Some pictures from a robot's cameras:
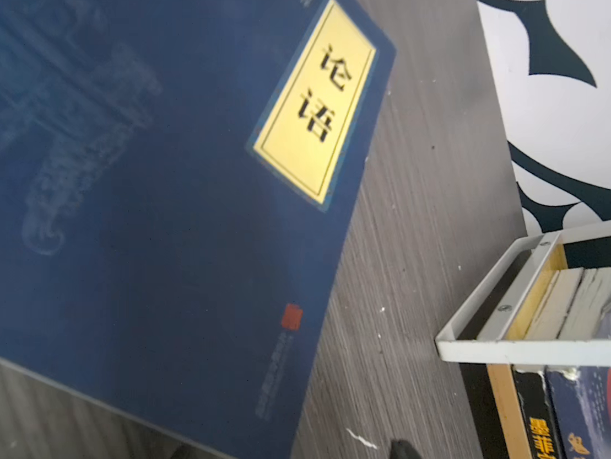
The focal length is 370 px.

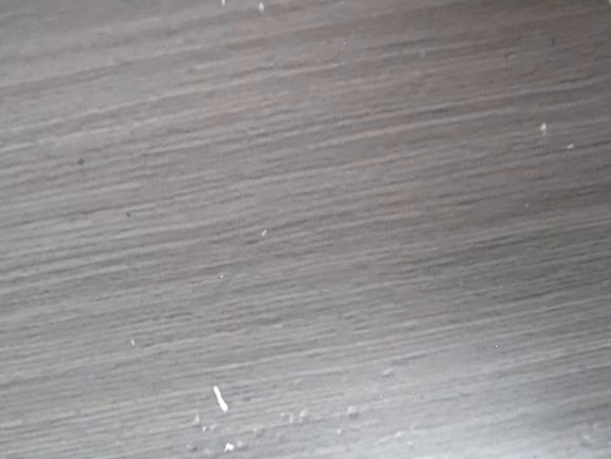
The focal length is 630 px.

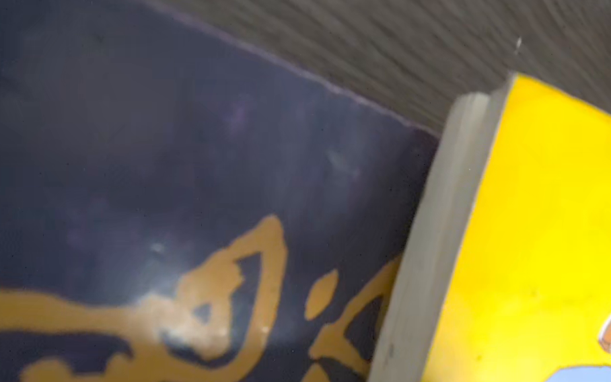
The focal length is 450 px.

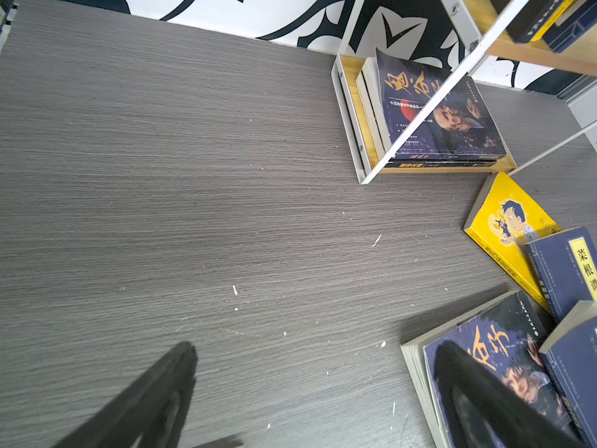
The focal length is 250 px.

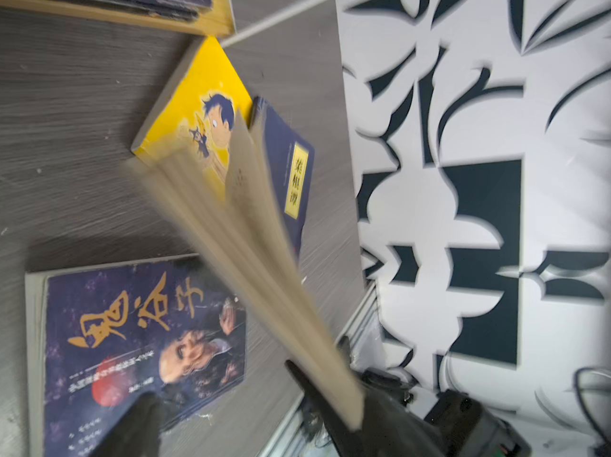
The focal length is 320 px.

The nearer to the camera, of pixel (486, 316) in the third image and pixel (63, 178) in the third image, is pixel (63, 178) in the third image.
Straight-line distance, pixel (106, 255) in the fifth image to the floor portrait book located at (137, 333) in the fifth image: 2.5 inches.
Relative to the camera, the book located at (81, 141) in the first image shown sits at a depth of 3.8 inches.
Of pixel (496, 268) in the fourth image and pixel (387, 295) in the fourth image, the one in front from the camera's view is pixel (387, 295) in the fourth image.
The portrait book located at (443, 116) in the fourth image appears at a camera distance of 13.9 inches.
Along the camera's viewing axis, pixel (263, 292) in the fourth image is 10.9 inches out.
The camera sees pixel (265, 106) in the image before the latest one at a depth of 14.4 inches.
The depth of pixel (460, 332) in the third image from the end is 2.9 inches.
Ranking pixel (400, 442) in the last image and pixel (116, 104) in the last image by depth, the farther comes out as pixel (116, 104) in the last image.
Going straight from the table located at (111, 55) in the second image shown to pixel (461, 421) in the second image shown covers 7.6 inches.
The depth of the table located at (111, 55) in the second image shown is 9.4 inches.
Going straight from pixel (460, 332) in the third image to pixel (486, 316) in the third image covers 0.2 inches.
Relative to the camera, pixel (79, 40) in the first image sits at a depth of 4.0 inches.
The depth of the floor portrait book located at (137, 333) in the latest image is 9.3 inches.
